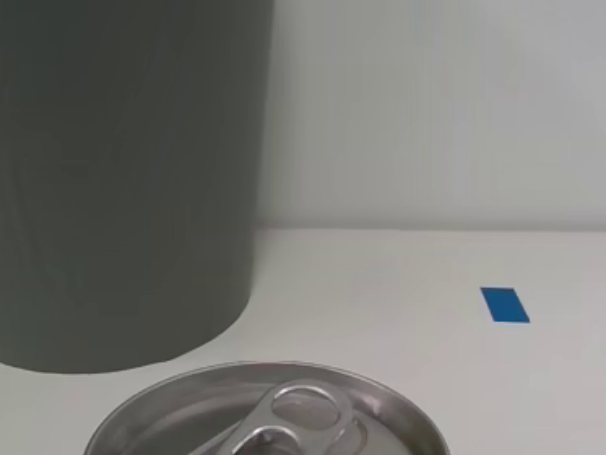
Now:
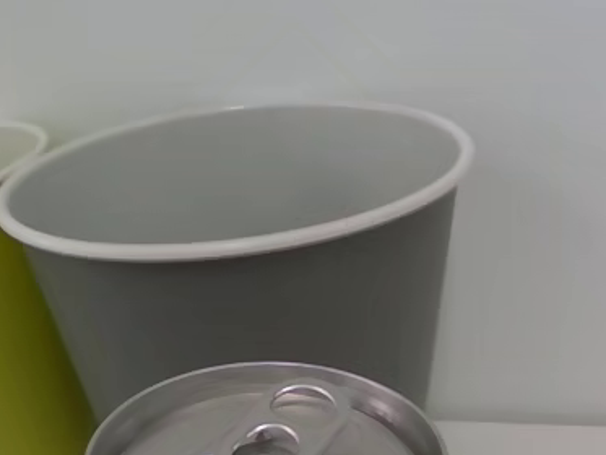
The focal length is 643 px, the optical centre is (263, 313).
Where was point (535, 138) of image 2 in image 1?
out of view
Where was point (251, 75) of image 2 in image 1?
out of view
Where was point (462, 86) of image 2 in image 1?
out of view
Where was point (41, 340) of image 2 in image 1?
out of view
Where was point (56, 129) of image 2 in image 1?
out of view
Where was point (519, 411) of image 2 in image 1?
[366, 218]
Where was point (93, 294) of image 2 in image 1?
out of view
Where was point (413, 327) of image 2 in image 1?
out of view
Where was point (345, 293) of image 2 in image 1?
out of view
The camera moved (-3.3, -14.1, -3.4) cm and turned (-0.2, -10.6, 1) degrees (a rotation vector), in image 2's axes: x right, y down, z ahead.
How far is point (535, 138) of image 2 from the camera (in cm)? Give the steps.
Same point in image 1: out of view, so can't triangulate
Depth ≈ 36.0 cm
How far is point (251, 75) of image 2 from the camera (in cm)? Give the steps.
Same point in image 1: out of view, so can't triangulate
Depth ≈ 37.0 cm
